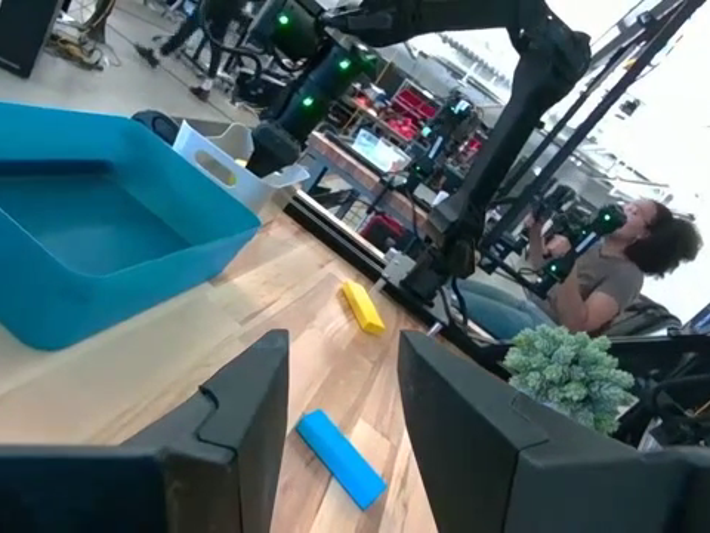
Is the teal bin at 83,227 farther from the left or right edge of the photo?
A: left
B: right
B
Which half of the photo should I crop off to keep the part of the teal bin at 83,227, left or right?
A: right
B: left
A
